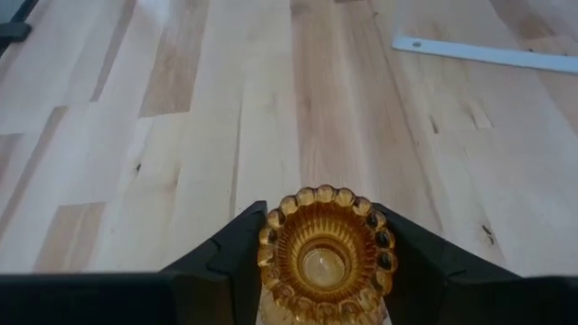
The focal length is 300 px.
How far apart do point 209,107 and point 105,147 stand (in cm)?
8.9

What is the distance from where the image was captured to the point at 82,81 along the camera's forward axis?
28.3cm

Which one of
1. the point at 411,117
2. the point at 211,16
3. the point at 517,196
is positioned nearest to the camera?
the point at 517,196

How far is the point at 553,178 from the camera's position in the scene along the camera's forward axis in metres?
0.18

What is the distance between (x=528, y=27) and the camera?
23.8cm

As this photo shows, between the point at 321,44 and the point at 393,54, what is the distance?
0.06 meters

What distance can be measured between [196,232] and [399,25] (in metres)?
0.24

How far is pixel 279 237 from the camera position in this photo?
85mm

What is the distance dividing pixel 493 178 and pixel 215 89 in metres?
0.21

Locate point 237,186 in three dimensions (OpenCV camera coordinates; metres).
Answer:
(-0.035, 0.017, 0.205)

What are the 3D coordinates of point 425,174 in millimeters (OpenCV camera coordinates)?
(88, 8, 190)

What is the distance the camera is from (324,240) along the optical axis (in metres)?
0.09

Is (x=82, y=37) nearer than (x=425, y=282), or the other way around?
(x=425, y=282)

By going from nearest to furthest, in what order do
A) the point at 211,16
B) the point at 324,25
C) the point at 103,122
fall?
the point at 103,122
the point at 324,25
the point at 211,16

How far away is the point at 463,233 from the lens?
169 millimetres

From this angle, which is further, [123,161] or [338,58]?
[338,58]

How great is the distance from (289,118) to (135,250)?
0.457ft

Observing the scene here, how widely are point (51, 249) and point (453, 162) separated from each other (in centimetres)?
27.3

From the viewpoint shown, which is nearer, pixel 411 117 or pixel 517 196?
pixel 517 196

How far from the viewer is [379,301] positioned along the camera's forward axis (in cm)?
7.8

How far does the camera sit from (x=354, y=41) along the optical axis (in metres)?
0.26

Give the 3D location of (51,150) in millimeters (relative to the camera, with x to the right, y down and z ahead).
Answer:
(-196, -10, 243)

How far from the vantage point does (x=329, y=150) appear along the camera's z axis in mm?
209
